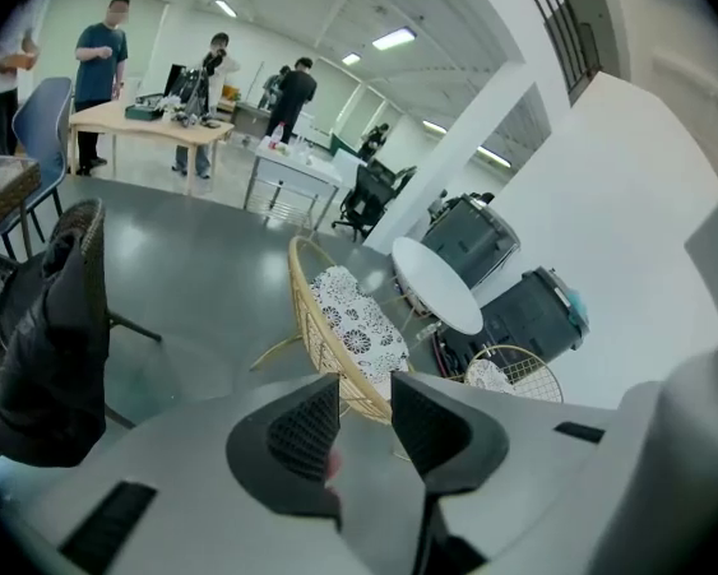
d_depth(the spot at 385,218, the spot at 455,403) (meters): 1.89
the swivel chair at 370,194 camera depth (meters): 2.04
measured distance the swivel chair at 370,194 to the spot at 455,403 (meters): 2.27
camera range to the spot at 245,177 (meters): 2.22
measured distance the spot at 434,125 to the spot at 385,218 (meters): 5.00
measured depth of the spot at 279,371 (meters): 0.84
